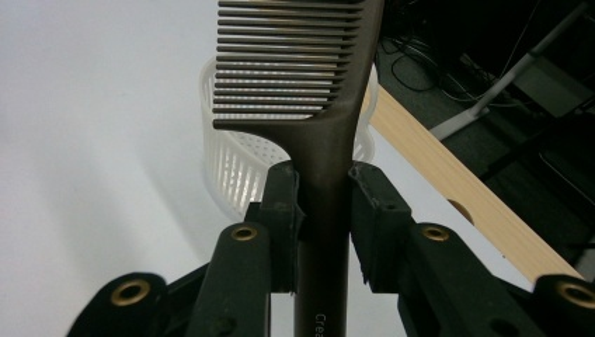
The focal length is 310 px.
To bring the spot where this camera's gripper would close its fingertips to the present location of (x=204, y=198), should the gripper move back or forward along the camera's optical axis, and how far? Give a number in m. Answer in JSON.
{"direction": "forward", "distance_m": 0.154}

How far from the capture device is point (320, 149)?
0.304ft

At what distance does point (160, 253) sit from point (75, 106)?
0.171 m

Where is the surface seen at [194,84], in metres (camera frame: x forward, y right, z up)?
(0.337, -0.114, 0.092)

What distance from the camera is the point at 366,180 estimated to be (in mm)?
88

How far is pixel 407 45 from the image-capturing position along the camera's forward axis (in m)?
1.772

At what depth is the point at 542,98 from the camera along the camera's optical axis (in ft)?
4.165

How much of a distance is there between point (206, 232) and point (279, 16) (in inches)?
7.87

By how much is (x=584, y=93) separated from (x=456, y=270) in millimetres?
1564

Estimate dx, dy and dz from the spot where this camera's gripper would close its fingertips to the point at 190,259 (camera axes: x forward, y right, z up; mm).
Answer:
(124, -92, -64)

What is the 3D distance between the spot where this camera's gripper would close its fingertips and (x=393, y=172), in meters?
0.245

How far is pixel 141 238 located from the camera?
9.28 inches

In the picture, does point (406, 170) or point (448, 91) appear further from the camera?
point (448, 91)

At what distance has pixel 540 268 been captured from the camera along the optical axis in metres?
0.338

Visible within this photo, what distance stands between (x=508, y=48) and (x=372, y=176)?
1.767 m

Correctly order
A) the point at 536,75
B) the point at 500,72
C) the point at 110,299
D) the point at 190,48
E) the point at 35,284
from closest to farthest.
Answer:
1. the point at 110,299
2. the point at 35,284
3. the point at 190,48
4. the point at 536,75
5. the point at 500,72

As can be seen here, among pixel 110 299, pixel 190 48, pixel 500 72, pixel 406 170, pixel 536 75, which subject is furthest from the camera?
pixel 500 72

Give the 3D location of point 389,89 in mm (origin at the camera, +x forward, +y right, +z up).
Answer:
(1511, 459, 391)

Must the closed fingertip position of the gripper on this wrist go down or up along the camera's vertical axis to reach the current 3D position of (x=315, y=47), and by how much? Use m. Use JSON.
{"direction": "up", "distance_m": 0.043}

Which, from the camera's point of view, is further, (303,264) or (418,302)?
(303,264)

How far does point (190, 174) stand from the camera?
0.275 meters

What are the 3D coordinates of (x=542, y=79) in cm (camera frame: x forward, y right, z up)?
(123.9, 100.5, 36.3)

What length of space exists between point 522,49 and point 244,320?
69.48 inches

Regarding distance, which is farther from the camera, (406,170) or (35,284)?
(406,170)

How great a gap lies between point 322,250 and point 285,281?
21mm

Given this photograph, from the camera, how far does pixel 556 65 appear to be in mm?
1194

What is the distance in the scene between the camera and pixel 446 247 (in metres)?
0.065
